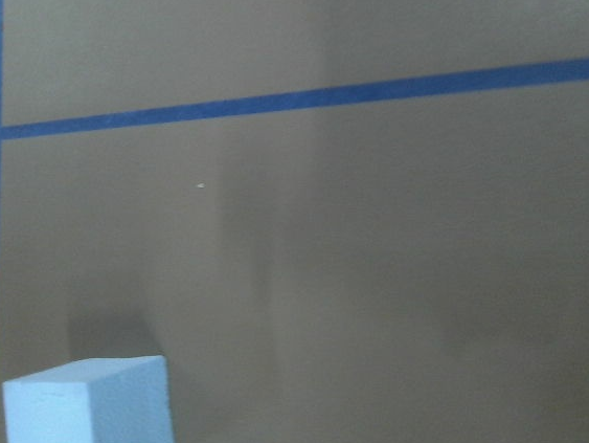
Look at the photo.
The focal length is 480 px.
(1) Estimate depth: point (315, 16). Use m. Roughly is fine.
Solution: About 0.25 metres.
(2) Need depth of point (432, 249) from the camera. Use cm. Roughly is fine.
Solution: About 22 centimetres.
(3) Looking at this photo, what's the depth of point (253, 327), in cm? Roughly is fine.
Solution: About 25 centimetres.
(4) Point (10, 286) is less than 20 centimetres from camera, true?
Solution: No.
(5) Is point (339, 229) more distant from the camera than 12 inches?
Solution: No.
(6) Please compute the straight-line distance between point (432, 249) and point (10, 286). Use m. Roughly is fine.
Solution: About 0.28 metres.
